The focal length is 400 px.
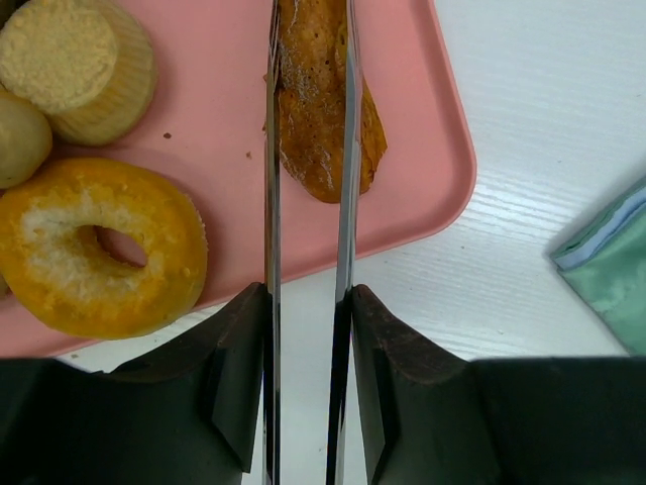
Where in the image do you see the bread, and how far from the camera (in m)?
[314, 112], 0.172 m

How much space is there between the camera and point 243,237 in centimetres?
21.0

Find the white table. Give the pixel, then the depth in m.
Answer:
(545,121), 0.206 m

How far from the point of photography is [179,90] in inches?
7.88

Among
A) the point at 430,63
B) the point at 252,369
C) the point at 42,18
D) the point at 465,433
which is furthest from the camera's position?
the point at 430,63

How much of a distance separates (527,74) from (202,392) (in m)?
0.22

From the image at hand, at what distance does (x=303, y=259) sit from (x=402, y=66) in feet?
0.36

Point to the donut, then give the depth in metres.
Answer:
[61, 274], 0.175 metres

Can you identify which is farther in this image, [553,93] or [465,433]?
[553,93]

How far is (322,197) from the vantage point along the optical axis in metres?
0.19

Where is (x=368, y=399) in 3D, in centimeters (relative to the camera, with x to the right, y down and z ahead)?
(1.0, 3.5, 9.2)

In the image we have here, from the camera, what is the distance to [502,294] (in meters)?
0.22

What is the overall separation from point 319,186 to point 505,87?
0.369 feet

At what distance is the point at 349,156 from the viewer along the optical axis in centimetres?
17.4

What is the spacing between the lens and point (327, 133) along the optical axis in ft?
0.57

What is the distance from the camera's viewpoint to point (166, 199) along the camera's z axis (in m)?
0.18

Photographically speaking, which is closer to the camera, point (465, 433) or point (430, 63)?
point (465, 433)

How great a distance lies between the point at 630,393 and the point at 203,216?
0.20 meters

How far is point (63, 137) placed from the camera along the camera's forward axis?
0.18 m

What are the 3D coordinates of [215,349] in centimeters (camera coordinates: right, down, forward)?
(-2.4, 2.2, 8.5)

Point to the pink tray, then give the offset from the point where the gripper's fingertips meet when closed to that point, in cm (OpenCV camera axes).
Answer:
(424, 132), offset (5.7, -7.6, 5.4)
